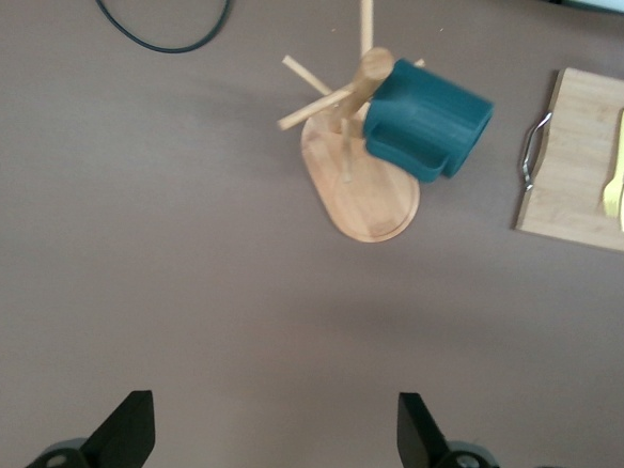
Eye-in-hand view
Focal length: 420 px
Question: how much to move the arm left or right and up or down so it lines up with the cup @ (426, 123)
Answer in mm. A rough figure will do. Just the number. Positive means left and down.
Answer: -116, -161

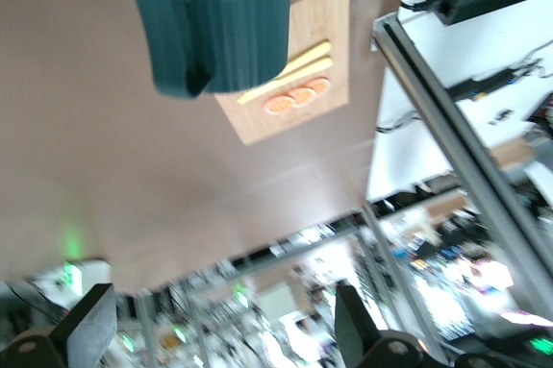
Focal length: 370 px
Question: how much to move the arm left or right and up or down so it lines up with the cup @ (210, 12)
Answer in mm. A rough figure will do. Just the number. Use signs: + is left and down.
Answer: 8, -133

